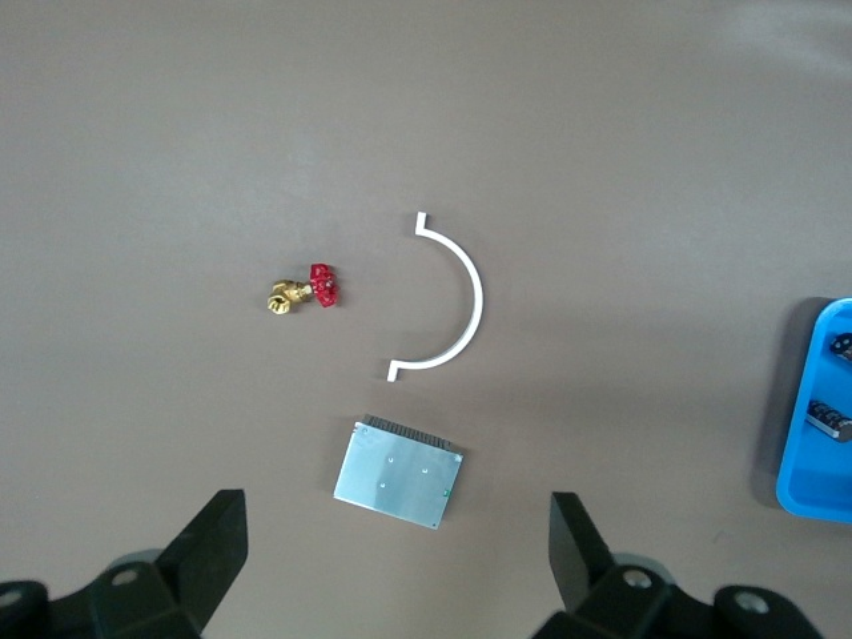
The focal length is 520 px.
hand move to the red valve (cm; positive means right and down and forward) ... (-11, -7, +41)
